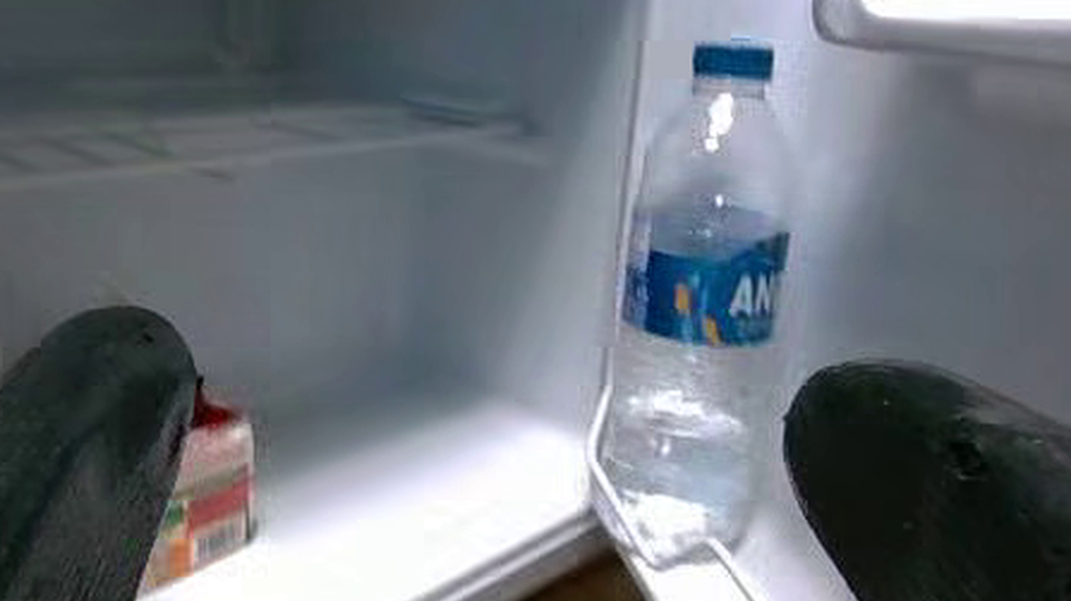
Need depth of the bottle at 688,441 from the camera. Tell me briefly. Estimated at 44.3 cm.
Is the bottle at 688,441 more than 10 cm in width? No
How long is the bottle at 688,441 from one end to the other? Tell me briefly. Best guess, 23.7 cm.
